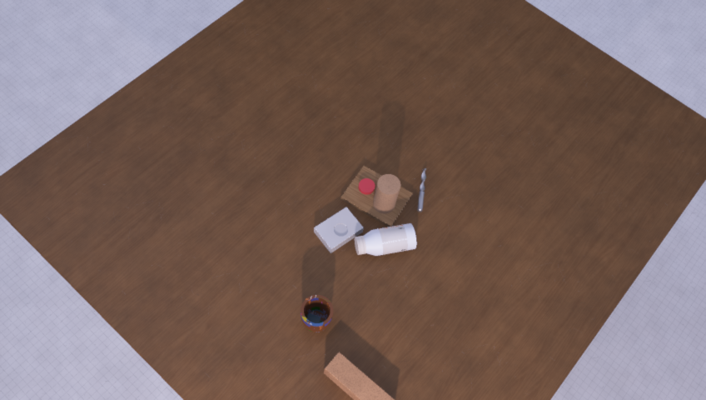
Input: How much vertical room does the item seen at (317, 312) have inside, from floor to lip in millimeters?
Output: 49 millimeters
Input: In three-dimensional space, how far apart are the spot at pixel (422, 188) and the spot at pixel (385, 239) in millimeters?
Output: 141 millimeters
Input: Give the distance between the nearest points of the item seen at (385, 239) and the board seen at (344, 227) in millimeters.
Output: 8 millimeters
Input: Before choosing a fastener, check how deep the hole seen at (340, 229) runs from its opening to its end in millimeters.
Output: 4 millimeters
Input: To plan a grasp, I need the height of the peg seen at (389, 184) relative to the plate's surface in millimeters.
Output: 70 millimeters
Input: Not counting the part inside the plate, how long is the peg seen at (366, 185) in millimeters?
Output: 8 millimeters
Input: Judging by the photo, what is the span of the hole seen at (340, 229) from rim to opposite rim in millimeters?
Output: 24 millimeters
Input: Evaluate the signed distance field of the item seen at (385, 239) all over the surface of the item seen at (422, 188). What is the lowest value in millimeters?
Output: 42 millimeters
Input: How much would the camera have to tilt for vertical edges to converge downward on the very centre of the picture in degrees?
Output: 28 deg
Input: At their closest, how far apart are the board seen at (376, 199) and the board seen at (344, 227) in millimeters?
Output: 14 millimeters
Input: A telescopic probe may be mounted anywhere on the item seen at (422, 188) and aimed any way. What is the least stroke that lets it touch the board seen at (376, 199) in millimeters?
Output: 11 millimeters
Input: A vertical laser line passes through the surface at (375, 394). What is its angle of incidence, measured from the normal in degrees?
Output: 0 deg
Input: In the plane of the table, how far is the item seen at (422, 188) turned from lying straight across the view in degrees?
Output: 81 deg
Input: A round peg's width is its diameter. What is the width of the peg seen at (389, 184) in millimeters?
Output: 38 millimeters
